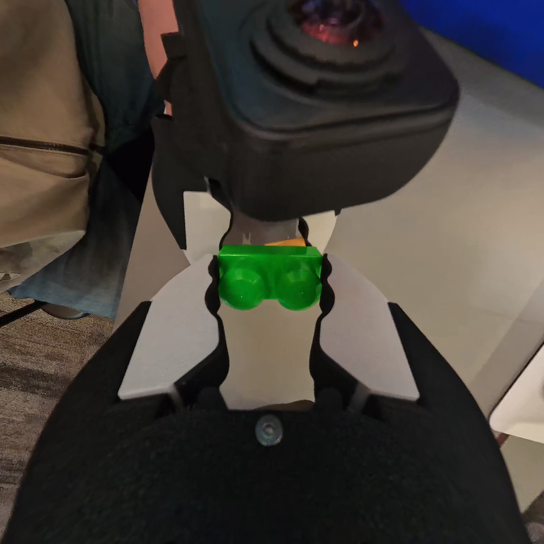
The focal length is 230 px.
**How much distance separates the camera from pixel [240, 65] (centimetres)? A rough figure will do.**
4 centimeters

**Pixel [242, 56] is how far from the camera (centimetres)? A rough figure will do.**
4 centimeters

**What depth would a depth sensor at the camera report for pixel [486, 159] (centimetres)? A rough figure will do.**
24 centimeters

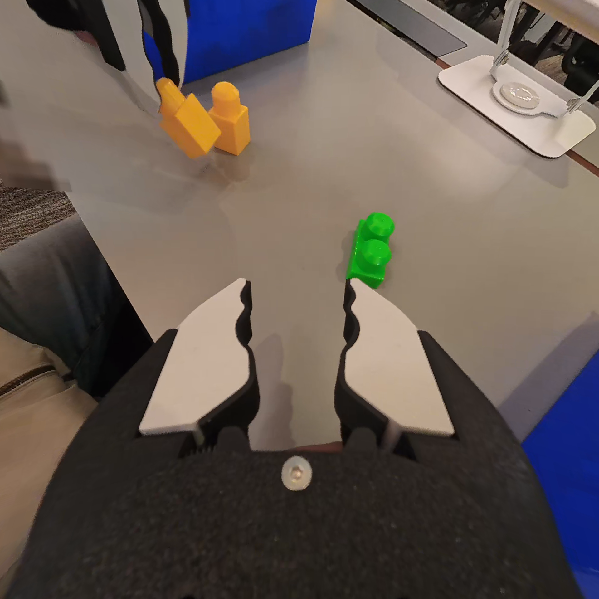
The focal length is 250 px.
**How much distance separates the camera from pixel [342, 234] (centimetres)? A rough figure will do.**
27 centimeters

**Pixel [590, 402] is how far from the camera (centimetres)? A rough figure will do.**
19 centimeters

**What depth would a depth sensor at the camera report for pixel [325, 69] (centimetres)? A rough figure will do.**
39 centimeters

